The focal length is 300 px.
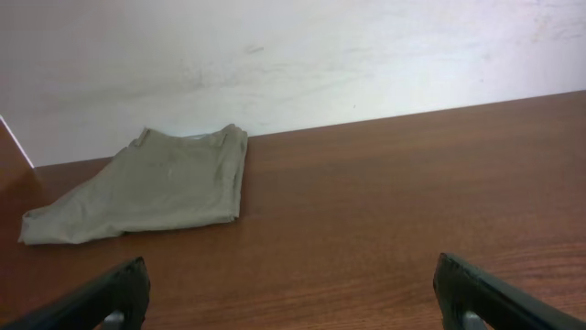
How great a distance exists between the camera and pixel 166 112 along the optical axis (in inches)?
23.47

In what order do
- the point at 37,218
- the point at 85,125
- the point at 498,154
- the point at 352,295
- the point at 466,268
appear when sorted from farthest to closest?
the point at 85,125
the point at 498,154
the point at 37,218
the point at 352,295
the point at 466,268

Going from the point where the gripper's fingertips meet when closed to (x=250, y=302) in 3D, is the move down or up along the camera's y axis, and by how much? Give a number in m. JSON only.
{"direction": "down", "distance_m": 0.097}

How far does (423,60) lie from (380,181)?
11.69 inches

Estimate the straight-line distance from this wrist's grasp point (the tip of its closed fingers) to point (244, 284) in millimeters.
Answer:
230

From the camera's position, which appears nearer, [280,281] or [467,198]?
[280,281]

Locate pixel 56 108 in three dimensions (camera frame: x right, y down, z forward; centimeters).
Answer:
(-47.0, -11.3, 58.1)

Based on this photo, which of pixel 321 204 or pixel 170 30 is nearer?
pixel 321 204

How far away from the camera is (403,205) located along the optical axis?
37.7cm

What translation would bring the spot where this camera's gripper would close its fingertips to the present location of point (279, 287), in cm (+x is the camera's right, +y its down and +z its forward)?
(-1.3, 8.7, 19.9)

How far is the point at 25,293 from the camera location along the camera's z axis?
0.327 meters

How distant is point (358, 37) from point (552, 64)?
0.405 m

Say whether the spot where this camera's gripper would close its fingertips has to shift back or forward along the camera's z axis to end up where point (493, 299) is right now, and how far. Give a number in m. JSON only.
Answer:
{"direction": "back", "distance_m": 0.027}

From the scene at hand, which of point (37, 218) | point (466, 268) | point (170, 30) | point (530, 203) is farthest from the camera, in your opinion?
point (170, 30)

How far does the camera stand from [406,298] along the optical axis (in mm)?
266

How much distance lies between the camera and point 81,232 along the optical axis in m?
0.386

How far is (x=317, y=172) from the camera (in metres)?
0.472

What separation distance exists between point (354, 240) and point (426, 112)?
408 mm

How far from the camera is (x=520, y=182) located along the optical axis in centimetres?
38.6

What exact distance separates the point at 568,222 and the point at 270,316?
1.087ft

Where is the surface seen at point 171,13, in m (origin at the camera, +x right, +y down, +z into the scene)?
(-0.210, -0.262, 0.507)

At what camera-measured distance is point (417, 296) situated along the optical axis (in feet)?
0.875

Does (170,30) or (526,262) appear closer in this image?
(526,262)

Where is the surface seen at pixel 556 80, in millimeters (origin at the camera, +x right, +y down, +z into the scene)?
(543, -177, 608)

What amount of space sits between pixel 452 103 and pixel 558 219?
1.166ft

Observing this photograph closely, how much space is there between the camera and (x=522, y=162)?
42.3cm

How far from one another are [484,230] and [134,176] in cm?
49.2
